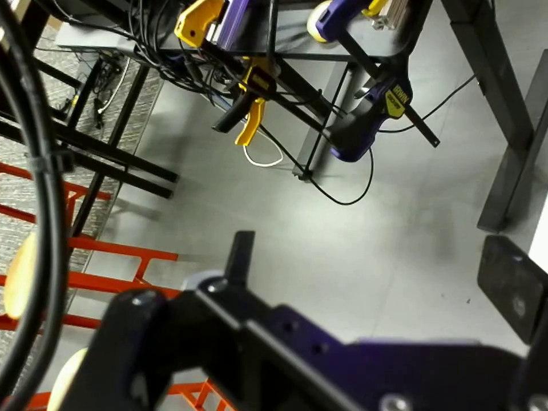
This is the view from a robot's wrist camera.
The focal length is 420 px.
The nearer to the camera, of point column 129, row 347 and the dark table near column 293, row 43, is point column 129, row 347.
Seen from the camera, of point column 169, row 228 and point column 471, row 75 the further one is point column 169, row 228.
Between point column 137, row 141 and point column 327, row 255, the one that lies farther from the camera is point column 137, row 141.
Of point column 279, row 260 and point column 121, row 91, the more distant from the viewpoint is point column 121, row 91.
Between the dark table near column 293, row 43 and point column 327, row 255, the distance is 4.0 ft.
